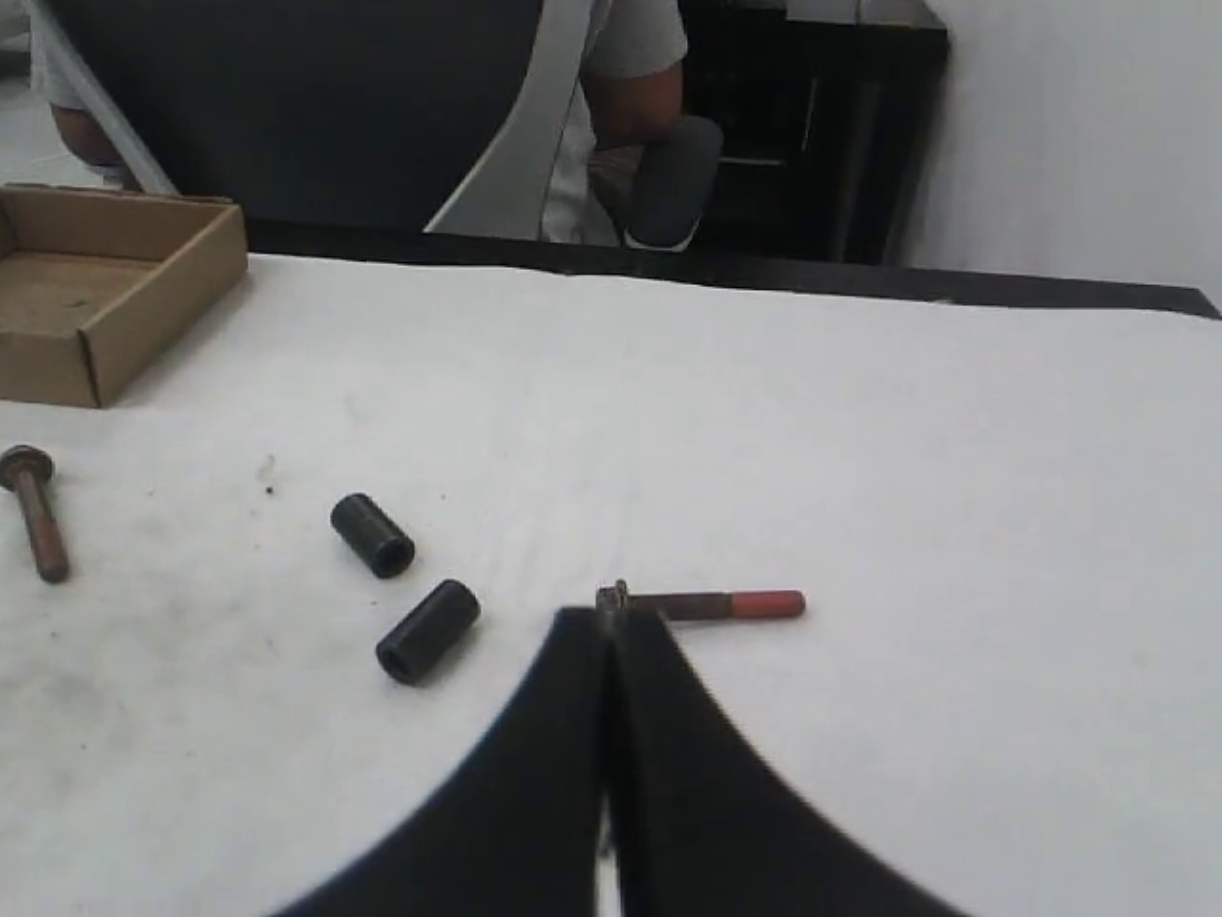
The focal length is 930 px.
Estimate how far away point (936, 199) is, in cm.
120.5
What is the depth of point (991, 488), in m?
0.41
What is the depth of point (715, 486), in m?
0.41
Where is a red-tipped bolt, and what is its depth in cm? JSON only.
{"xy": [695, 604], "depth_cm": 33.7}
